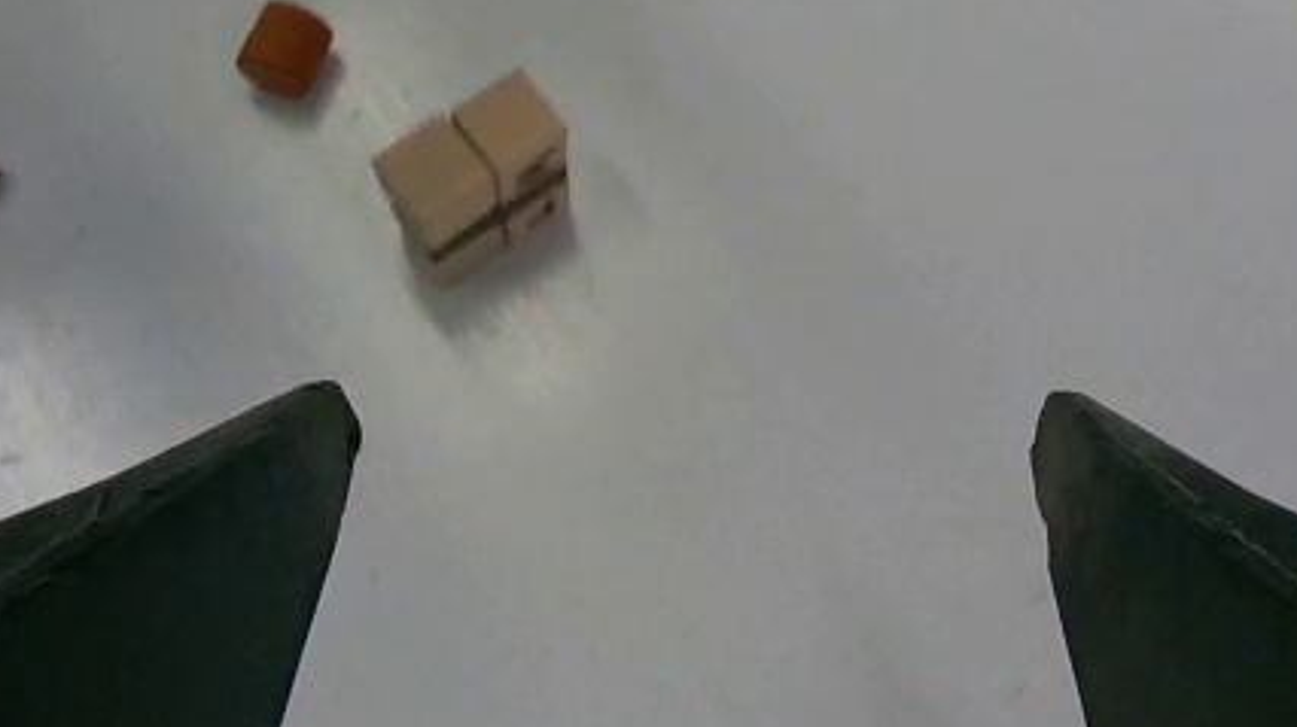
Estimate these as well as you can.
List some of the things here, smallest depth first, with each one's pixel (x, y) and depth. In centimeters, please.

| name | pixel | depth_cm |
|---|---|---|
| light wooden block | [439, 190] | 40.3 |
| light wooden block | [509, 123] | 41.3 |
| light wooden block | [461, 260] | 45.4 |
| light wooden block | [534, 214] | 46.2 |
| dark brown block | [287, 50] | 46.3 |

